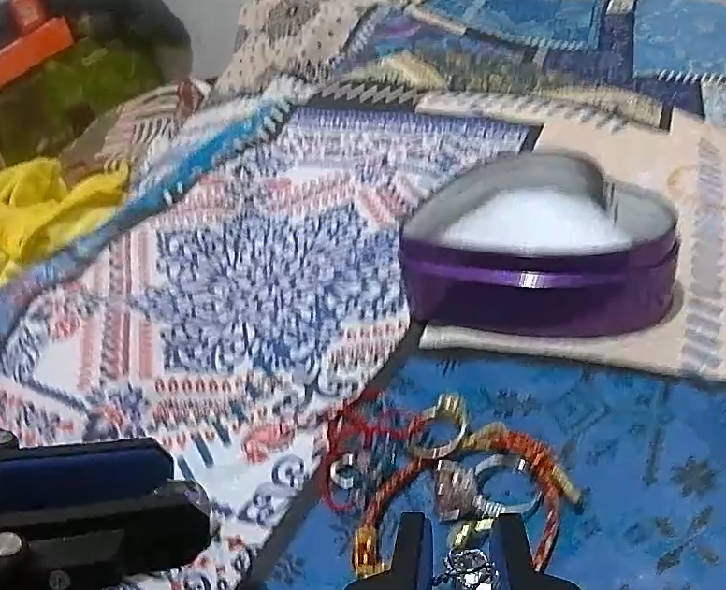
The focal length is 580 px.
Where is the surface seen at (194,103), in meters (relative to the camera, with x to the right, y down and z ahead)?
(-0.339, -0.385, 1.071)

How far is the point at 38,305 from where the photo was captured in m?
0.24

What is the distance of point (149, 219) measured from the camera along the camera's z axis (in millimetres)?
298

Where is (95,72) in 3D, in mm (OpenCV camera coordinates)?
(-830, -705, 1555)

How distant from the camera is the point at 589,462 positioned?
146 millimetres

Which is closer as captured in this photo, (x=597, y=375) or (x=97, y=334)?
(x=597, y=375)

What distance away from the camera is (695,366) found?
0.16m

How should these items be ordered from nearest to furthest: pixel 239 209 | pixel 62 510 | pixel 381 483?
1. pixel 62 510
2. pixel 381 483
3. pixel 239 209

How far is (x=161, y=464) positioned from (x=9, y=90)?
1.80 metres

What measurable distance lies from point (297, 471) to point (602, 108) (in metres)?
0.30

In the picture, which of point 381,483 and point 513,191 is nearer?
point 381,483

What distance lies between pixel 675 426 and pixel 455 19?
0.73m

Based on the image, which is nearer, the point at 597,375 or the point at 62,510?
the point at 62,510

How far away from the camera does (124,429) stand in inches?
7.29

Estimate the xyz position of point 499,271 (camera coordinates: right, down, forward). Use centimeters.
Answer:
(4.4, -0.8, 18.6)

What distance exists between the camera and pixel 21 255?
23.37 inches

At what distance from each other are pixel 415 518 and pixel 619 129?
0.971 feet

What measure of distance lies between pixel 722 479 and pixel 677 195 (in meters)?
0.17

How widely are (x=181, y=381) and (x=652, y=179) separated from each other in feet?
0.79

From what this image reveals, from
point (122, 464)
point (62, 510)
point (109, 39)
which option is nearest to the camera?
point (62, 510)

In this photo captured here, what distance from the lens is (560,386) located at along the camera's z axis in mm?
172

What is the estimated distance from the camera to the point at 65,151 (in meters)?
1.22

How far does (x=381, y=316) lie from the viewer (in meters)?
0.23
